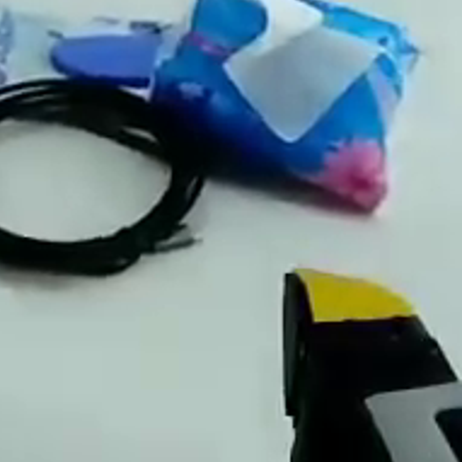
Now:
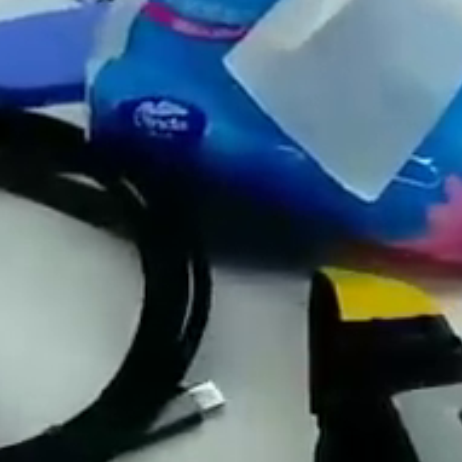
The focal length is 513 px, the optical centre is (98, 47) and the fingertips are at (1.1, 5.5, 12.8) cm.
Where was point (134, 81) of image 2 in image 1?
[178, 71]
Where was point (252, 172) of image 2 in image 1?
[233, 124]
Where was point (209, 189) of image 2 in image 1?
[210, 129]
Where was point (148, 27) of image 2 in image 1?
[188, 46]
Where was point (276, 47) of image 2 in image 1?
[249, 61]
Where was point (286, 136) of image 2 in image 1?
[251, 106]
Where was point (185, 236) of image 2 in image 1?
[198, 158]
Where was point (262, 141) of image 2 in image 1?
[238, 108]
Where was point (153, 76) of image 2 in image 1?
[188, 70]
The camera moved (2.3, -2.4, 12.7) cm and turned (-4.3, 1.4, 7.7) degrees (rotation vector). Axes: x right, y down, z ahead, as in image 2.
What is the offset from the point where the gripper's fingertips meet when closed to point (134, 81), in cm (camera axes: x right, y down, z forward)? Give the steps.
Match in image 1: (178, 71)
Lens distortion: small
With the camera's turn undone = (178, 71) rotated by (4.3, -1.4, -7.7) degrees = (165, 23)
Disparity in y = 23 − 81 = -58 px
Pixels from centre = 23 − 47 = -24 px
Depth = (focal length × move down − pixels from centre × move ahead) / disparity = (513 × (-2.4) − (-24) × 12.7) / (-58) = (-1231.2 − (-304.8)) / (-58) = -926.4 / (-58) = 16.0 cm
Right of the camera = (x − centre x) × depth / focal length = (134 − 98) × 16.0 / 513 = 1.1 cm
Down from the camera = (y − centre y) × depth / focal length = (81 − 47) × 16.0 / 513 = 1.1 cm
Offset = (right, down, depth) − fingertips = (1.1, 1.1, 16.0) − (1.1, 5.5, 12.8) = (0.0, -4.4, 3.2) cm
Between the fingers? no
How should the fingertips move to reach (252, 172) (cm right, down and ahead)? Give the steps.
Match in image 1: (233, 124)
Lens distortion: large, but it mostly cancels out here
With the camera's turn undone = (233, 124) rotated by (4.3, -1.4, -7.7) degrees = (225, 67)
Disparity in y = 67 − 172 = -105 px
Pixels from centre = 67 − 47 = 20 px
Depth = (focal length × move down − pixels from centre × move ahead) / disparity = (513 × (-2.4) − 20 × 12.7) / (-105) = (-1231.2 − 254) / (-105) = -1485.2 / (-105) = 14.1 cm
Right of the camera ≈ 4.5 cm
Down from the camera ≈ 3.6 cm
Offset = (right, down, depth) − fingertips = (4.5, 3.6, 14.1) − (1.1, 5.5, 12.8) = (3.4, -1.9, 1.3) cm
Between the fingers? no
